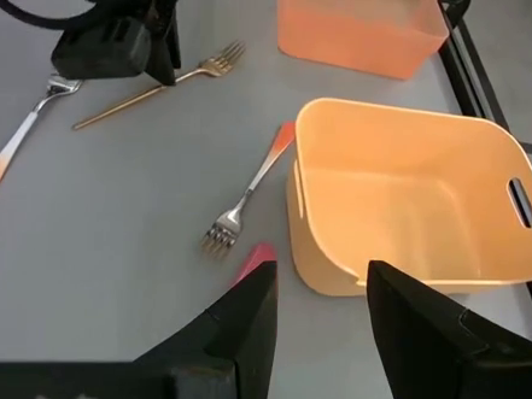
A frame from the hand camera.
Question: How far left or right should I steer the arm to line up with the orange-handled fork near <255, 181>? Measure in m. Reply in plain English.
Answer: Roughly 0.047 meters left for the orange-handled fork near <255, 181>.

Question: I need to know whether the yellow bin near <418, 199> is less than 0.2 meters from the hand's fingertips.
Answer: no

Question: How far off is the orange-handled fork near <255, 181> from whoever took this picture? Measure in m. Reply in plain English.
Answer: The depth is 0.336 meters.

